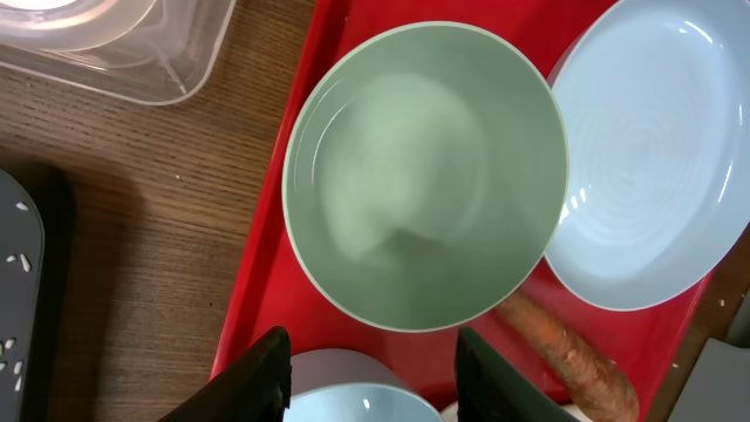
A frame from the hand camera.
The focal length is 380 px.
<question>How far should the hand move laterally to line up with the green bowl at pixel (x=425, y=165)? Roughly is fine. Say it as you would aloud.</question>
<answer>Right: one inch.</answer>
<question>Report the carrot at pixel (x=598, y=385)'s offset above or below the gripper's aim line in the gripper frame. Roughly is fine. Say it as you would aloud.</question>
<answer>Down: five inches.</answer>
<question>fingertips to the green bowl at pixel (x=425, y=165), forward component along the approach axis only? Roughly is fine. Say it as you would aloud.</question>
<answer>Four inches.</answer>
<question>Would the hand remain short of the red serving tray at pixel (x=277, y=299) following a 6.8 inches forward move along its axis? Answer yes or no.</question>
<answer>No.</answer>
<question>On which side, left or right, of the fingers is the carrot at pixel (x=598, y=385)?</question>
<answer>Right.</answer>
<question>How far back from the lens is the carrot at pixel (x=598, y=385)? Roughly is fine. Say it as you would aloud.</question>
<answer>Nine inches.</answer>
<question>Please report the left/right offset of the red serving tray at pixel (x=277, y=299) from the gripper. Roughly is fine. Say it as you would aloud.</question>
<answer>Left: two inches.</answer>
